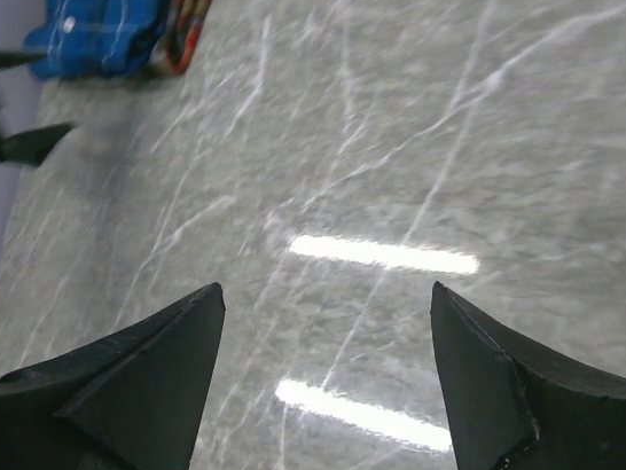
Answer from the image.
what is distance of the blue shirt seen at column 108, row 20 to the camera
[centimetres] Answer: 61.2
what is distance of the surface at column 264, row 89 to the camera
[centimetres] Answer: 52.1
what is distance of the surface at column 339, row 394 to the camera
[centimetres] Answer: 40.1
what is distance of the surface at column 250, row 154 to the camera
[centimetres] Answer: 51.2
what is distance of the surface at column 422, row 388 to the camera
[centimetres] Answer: 36.5
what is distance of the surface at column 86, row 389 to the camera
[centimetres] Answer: 7.5
